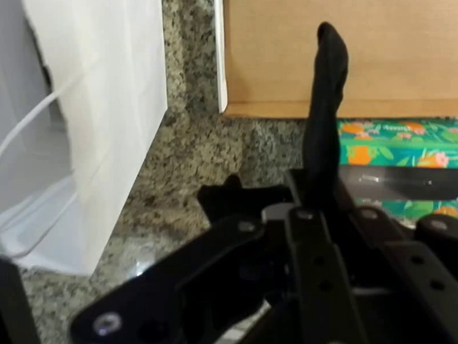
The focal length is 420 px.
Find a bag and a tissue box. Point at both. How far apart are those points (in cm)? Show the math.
Bag: at (11, 156), depth ≈ 47.2 cm
Tissue box: at (411, 162), depth ≈ 56.6 cm
Offset in the image plane ≈ 48.8 cm
Depth offset = 56.6 − 47.2 = 9.4 cm
Straight-line distance = √(offset in the image plane² + depth offset²) = √(48.8² + 9.4²) = 49.7 cm
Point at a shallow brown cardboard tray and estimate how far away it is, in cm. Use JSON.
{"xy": [422, 10], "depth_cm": 55.6}
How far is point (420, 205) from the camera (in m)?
0.599
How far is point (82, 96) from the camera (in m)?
0.300
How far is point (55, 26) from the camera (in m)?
0.259
